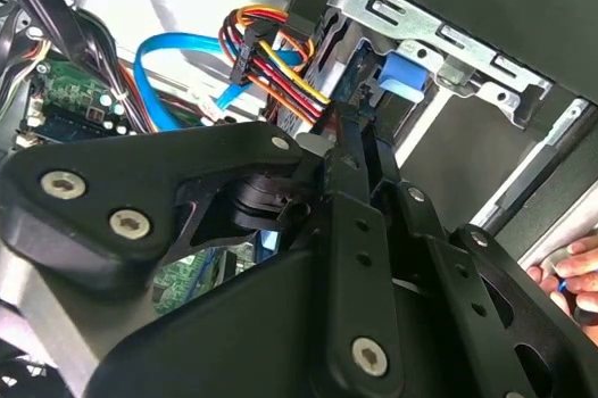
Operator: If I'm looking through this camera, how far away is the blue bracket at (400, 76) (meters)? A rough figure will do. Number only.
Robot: 0.16
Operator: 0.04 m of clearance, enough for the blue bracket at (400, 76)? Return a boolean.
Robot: true
